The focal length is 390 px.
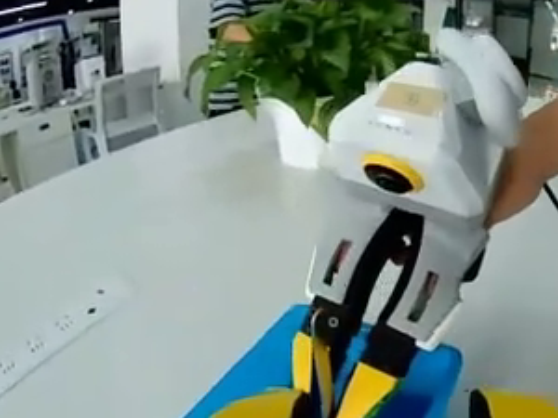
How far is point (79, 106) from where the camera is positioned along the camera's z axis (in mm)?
2307

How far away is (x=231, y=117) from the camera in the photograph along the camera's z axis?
3.966 feet

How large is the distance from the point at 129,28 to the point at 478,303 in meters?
3.722

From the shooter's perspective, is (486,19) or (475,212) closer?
(475,212)

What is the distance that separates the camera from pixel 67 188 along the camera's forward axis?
2.493ft

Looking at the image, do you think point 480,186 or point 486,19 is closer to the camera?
point 480,186

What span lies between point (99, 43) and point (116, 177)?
18.060 ft

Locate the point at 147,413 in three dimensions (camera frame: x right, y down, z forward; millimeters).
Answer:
(-107, 146, 254)

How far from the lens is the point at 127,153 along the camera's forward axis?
95.3 centimetres

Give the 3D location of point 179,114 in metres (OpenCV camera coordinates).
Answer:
(-0.807, -0.725, 2.970)

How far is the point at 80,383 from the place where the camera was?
281mm

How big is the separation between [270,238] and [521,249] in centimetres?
29.5

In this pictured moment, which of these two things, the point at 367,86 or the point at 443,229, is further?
the point at 367,86

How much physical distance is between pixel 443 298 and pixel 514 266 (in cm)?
24.8

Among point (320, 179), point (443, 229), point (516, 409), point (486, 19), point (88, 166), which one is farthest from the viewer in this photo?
point (486, 19)

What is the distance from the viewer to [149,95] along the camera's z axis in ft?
8.035

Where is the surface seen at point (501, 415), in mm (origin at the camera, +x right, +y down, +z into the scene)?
(55, 56, 81)

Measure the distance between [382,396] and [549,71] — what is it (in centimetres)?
631.1

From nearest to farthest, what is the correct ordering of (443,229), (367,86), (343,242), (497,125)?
1. (497,125)
2. (443,229)
3. (343,242)
4. (367,86)

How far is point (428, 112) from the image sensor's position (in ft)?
0.446

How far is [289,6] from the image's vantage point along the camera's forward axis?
2.000 ft

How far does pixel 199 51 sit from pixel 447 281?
319.2 centimetres

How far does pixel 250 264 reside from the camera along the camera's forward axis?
427 millimetres
